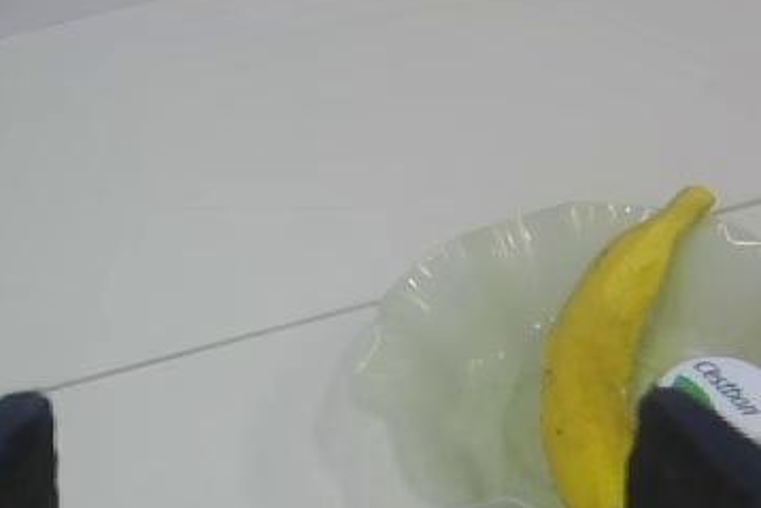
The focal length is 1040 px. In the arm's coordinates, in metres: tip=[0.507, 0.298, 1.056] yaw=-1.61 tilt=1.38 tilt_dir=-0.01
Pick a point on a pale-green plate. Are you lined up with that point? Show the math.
Pale-green plate: at (447, 330)
Going straight down, the gripper lands: below the picture
Offset right in the picture ≈ 0.018 m
Offset up in the picture ≈ 0.332 m
Picture right, in the arm's axes = (cos(yaw), sin(yaw)) = (cos(-1.61), sin(-1.61)) = (-0.039, -0.999)
Picture up, in the arm's axes = (-sin(yaw), cos(yaw)) = (0.999, -0.039)
Move = offset right × picture right + offset up × picture up = 0.018 × (-0.039, -0.999) + 0.332 × (0.999, -0.039) = (0.331, -0.031) m
New position = tip + move = (0.507, 0.298) + (0.331, -0.031) = (0.838, 0.267) m
Distance to move = √(0.331² + (-0.031)²) = 0.332 m
Lined up (within 0.02 m)? 0.332 ≥ 0.02, so no
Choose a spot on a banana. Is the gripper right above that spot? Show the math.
Banana: at (594, 353)
Going straight down, the gripper lands: below the picture
Offset right in the picture ≈ 0.081 m
Offset up in the picture ≈ 0.280 m
Picture right, in the arm's axes = (cos(yaw), sin(yaw)) = (cos(-1.61), sin(-1.61)) = (-0.039, -0.999)
Picture up, in the arm's axes = (-sin(yaw), cos(yaw)) = (0.999, -0.039)
Move = offset right × picture right + offset up × picture up = 0.081 × (-0.039, -0.999) + 0.280 × (0.999, -0.039) = (0.277, -0.092) m
New position = tip + move = (0.507, 0.298) + (0.277, -0.092) = (0.784, 0.206) m
Distance to move = √(0.277² + (-0.092)²) = 0.292 m
Lined up (within 0.02 m)? 0.292 ≥ 0.02, so no
